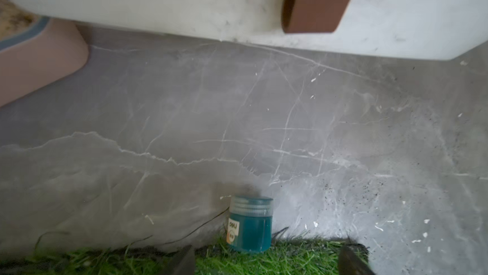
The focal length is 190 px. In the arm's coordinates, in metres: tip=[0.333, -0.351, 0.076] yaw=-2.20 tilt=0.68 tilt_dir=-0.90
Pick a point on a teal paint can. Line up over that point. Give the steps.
Teal paint can: at (250, 225)
Where the gripper would land: (252, 238)
Error right in the picture ≈ -0.002 m
Error up in the picture ≈ 0.008 m
Picture right, in the arm's axes = (cos(yaw), sin(yaw)) = (cos(-2.20), sin(-2.20)) = (-0.589, -0.808)
Picture up, in the arm's axes = (-sin(yaw), cos(yaw)) = (0.808, -0.589)
Move = error right * picture right + error up * picture up = -0.002 * (-0.589, -0.808) + 0.008 * (0.808, -0.589) = (0.008, -0.003) m
New position = tip + move = (0.333, -0.351) + (0.008, -0.003) = (0.341, -0.354) m
Distance to move = sqrt(0.008^2 + (-0.003)^2) = 0.009 m
Already lined up (within 0.02 m)? 0.009 < 0.02, so yes
